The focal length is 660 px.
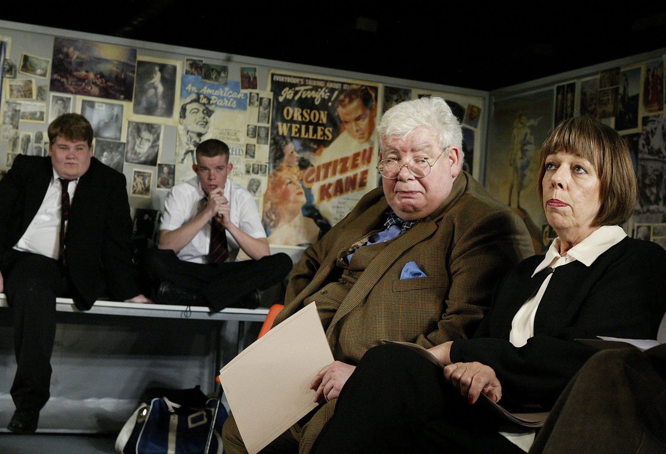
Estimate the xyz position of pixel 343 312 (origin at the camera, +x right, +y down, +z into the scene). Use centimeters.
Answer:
(3, 25, 196)

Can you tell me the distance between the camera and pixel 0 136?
3.73 m

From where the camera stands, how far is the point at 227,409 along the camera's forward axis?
12.9ft

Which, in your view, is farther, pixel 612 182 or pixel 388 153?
pixel 388 153

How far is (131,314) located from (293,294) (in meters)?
1.34

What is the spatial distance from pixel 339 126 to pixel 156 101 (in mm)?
1155

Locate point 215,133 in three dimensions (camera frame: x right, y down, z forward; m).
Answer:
(-0.73, -0.57, 4.07)

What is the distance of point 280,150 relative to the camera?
4180 mm

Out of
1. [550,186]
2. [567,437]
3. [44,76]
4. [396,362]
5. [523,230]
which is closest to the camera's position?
[567,437]

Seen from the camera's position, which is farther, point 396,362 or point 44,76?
point 44,76

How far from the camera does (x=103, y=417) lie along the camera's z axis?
3869mm

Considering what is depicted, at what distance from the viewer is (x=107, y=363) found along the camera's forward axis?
3939mm

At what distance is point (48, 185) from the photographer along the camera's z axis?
356 cm

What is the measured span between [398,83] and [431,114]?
93.3 inches

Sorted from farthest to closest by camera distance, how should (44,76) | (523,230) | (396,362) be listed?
(44,76) → (523,230) → (396,362)

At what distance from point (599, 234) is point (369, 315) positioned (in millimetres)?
670

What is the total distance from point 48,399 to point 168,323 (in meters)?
0.79

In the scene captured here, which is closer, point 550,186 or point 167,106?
point 550,186

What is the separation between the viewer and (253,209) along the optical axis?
3977 millimetres

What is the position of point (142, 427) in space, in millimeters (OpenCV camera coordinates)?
(-946, 994, 3291)

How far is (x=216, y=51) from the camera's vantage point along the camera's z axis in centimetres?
412

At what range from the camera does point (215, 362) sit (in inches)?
162

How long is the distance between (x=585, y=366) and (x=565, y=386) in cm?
43
